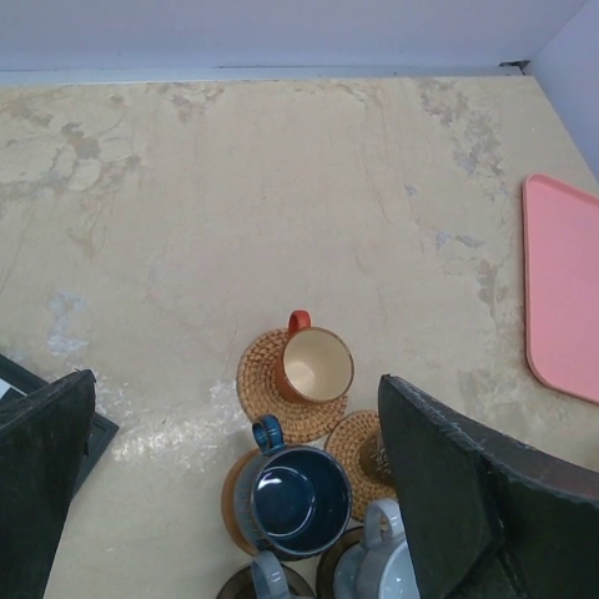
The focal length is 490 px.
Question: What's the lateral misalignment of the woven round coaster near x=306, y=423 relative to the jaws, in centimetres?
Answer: About 4.8 cm right, I think.

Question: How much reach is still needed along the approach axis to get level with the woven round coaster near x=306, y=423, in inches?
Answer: 5.1 in.

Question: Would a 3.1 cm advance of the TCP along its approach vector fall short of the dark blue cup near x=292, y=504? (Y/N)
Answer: Y.

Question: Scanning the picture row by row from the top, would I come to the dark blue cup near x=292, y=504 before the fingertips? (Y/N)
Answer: N.

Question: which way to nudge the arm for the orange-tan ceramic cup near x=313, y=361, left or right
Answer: Pretty sure it's right.

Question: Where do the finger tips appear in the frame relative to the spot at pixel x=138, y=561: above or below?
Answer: In the frame, the finger tips are above the spot at pixel x=138, y=561.

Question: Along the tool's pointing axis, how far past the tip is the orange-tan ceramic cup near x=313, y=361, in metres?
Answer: Estimated 0.151 m.

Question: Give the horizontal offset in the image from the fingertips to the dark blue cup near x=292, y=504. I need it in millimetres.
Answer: 33 mm right, roughly.

